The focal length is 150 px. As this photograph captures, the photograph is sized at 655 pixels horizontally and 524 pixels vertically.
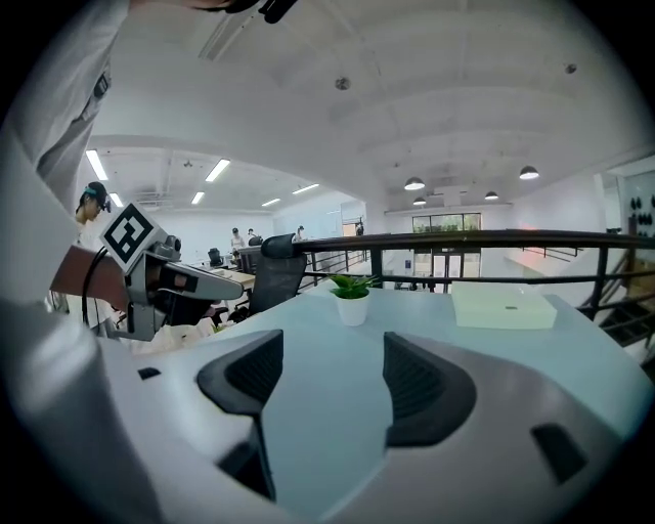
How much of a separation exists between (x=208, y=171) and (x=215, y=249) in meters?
3.288

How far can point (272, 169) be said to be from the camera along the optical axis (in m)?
1.955

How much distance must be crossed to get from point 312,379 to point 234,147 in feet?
7.344

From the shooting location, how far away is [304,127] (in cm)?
222.4

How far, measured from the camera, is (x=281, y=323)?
48.9cm

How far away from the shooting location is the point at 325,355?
0.337 m

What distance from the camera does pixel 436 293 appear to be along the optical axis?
0.596 meters

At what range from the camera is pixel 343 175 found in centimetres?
351.3

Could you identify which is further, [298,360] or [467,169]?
[467,169]

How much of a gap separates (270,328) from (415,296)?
579mm

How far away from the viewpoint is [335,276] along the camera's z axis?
47.2 cm

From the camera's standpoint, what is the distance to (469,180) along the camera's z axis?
172.45 inches

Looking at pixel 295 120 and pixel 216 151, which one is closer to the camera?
pixel 216 151

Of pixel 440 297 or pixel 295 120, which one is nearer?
pixel 440 297

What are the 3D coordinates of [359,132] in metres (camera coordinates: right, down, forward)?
(0.639, -3.088, 3.134)

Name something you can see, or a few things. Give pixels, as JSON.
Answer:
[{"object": "black railing", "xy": [490, 239]}]

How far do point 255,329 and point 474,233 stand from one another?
3.108 ft

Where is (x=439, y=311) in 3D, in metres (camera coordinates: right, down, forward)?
(0.364, 0.183, 0.454)
